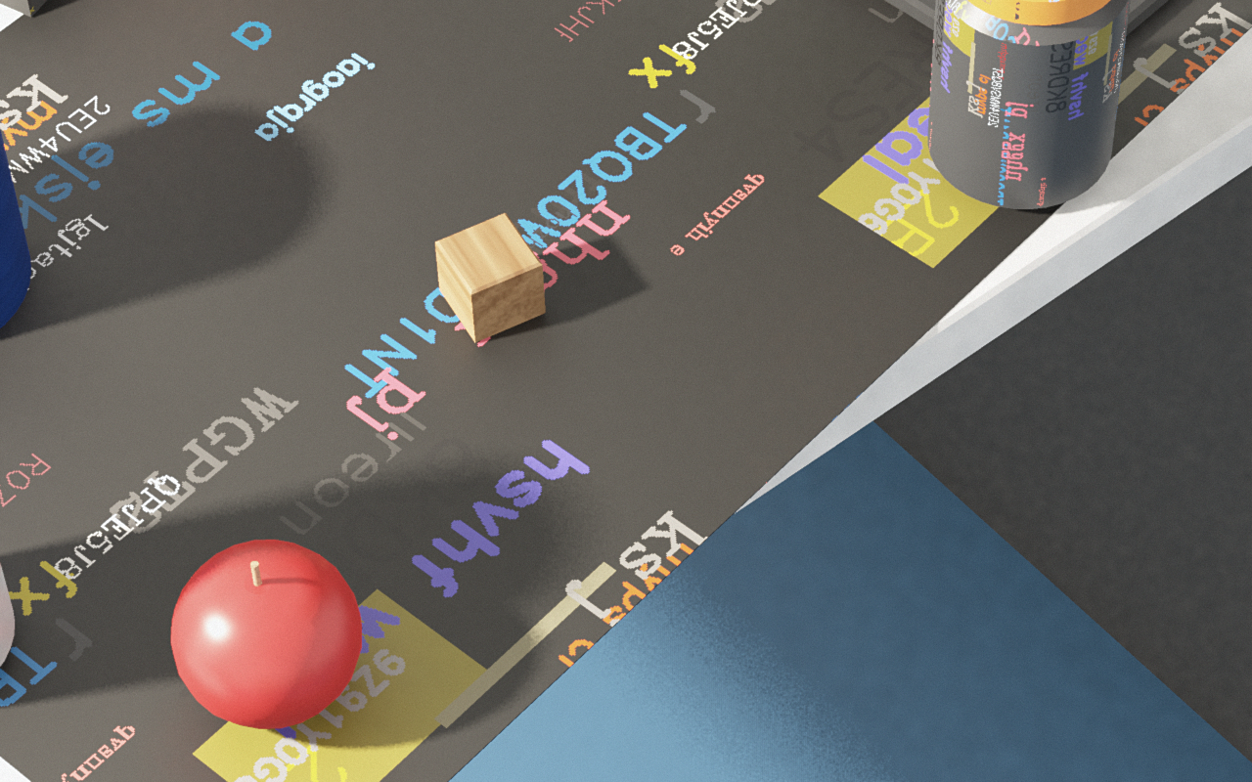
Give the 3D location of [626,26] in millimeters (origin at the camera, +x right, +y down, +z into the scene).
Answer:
(0, -138, 1355)

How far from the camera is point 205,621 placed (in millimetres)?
1125

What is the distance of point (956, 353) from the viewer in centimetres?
127.9

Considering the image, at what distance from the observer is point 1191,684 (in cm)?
212.4

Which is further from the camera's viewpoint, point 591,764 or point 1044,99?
point 591,764

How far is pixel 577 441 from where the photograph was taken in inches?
48.45

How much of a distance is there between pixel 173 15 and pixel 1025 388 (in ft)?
2.794

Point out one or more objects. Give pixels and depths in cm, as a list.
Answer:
- cube (490, 277): 124.1 cm

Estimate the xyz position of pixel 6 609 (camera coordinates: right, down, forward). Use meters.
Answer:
(-0.201, 0.071, 1.165)

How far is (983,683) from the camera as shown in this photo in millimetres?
2155

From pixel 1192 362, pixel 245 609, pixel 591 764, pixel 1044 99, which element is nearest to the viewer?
pixel 245 609

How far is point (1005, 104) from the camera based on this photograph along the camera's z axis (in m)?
1.244

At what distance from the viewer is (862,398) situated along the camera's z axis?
1253mm

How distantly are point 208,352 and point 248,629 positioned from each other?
16.8 centimetres

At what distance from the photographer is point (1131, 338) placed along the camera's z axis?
1973 millimetres

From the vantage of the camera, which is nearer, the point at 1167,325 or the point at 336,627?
the point at 336,627

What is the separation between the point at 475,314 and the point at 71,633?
0.180 meters

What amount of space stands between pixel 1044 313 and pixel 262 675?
0.989 m
